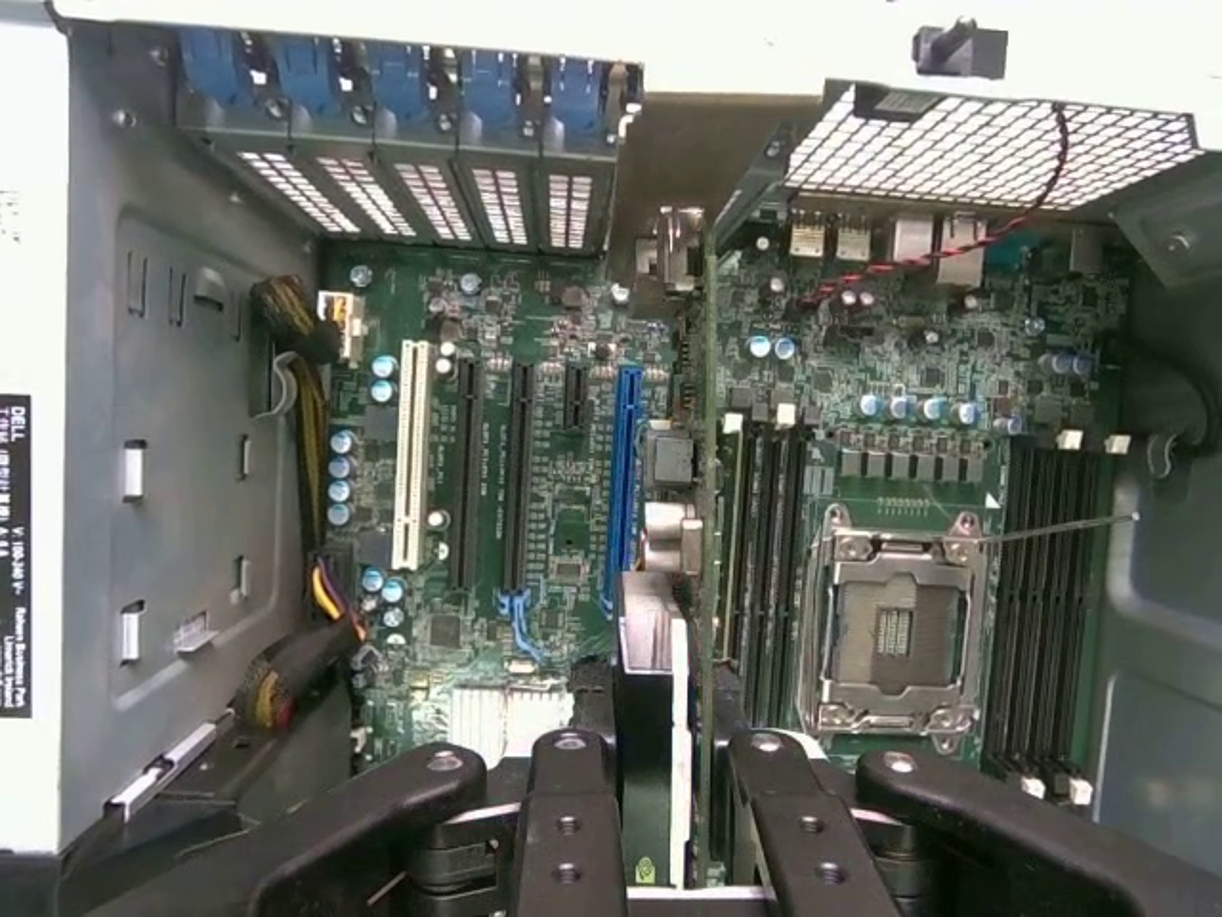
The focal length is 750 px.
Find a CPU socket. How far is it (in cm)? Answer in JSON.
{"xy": [892, 616], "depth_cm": 30.6}
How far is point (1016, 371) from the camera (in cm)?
30.7
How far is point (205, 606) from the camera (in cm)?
21.3
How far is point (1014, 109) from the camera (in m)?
0.189
